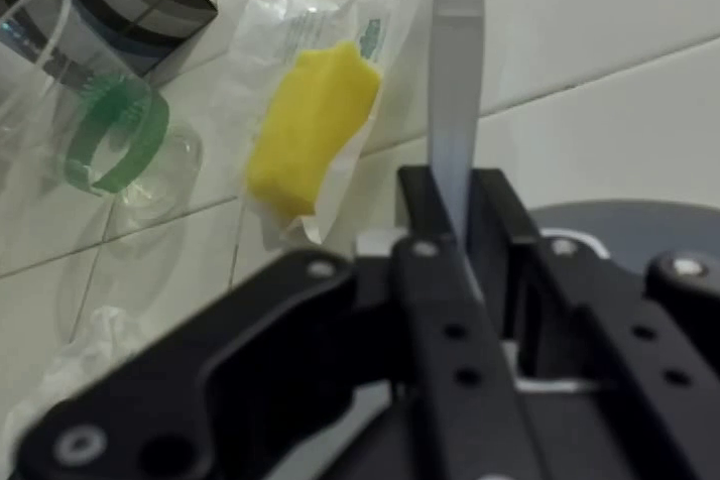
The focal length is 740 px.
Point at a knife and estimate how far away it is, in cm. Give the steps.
Pixel: (456, 45)
Endpoints: (428, 79), (481, 81)
Span in pixels = sqrt((481 - 428)^2 + (81 - 79)^2) = 53 px
Physical span: about 1.2 cm
Depth = focal length * physical span / span in pixels = 740 * 1.2 / 53 = 16.8 cm
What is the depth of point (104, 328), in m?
0.371
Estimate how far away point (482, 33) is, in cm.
16.4
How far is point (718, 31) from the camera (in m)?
0.251
